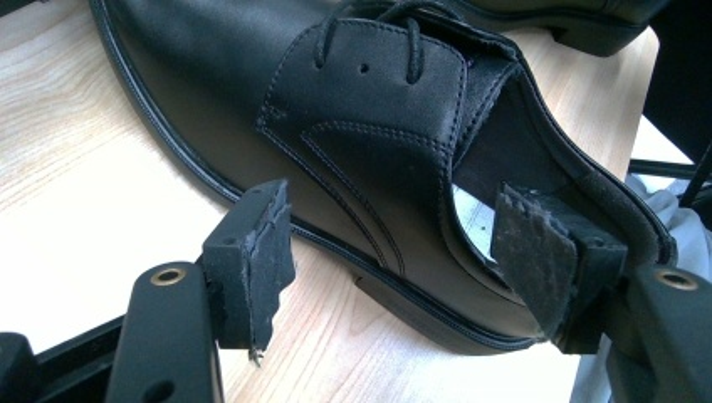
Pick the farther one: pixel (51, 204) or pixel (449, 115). Pixel (51, 204).
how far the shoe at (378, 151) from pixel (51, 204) Approx. 14.2 cm.
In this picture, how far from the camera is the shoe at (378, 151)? Approx. 12.0 cm.
